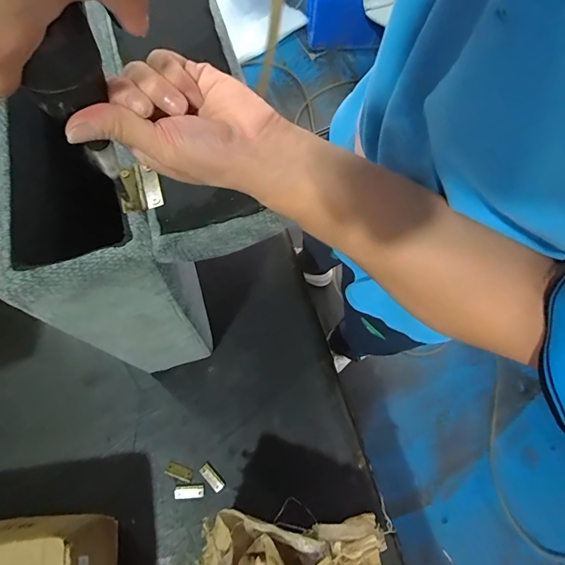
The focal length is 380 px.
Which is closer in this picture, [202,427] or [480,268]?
[480,268]

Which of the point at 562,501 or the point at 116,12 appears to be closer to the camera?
the point at 116,12

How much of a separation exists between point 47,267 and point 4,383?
0.546m

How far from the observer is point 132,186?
35.7 centimetres

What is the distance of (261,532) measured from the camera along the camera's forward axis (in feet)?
1.759

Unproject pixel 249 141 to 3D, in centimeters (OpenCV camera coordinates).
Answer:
(-2.2, -9.2, 25.1)

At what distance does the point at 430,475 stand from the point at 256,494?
611 mm

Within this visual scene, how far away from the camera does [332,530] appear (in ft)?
2.035

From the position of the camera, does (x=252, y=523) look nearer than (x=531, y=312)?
No

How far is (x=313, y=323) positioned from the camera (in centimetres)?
80.5

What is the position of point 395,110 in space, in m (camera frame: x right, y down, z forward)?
(0.080, -0.123, 0.274)

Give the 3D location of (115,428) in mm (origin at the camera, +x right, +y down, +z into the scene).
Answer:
(-309, 270, 711)

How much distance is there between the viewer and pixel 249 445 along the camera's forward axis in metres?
0.707

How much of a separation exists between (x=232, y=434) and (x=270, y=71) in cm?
147.1

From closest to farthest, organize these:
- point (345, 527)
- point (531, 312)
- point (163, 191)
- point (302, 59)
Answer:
point (531, 312) → point (163, 191) → point (345, 527) → point (302, 59)

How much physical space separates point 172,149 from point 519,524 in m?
1.296

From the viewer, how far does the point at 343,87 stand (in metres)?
1.544

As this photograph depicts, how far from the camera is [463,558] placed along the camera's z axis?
98.8cm

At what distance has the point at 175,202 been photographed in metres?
0.350

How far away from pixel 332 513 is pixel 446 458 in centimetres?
58.0

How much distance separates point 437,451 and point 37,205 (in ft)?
3.688

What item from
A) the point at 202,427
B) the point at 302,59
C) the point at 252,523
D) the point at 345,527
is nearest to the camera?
the point at 252,523

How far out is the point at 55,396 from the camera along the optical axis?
71.9cm
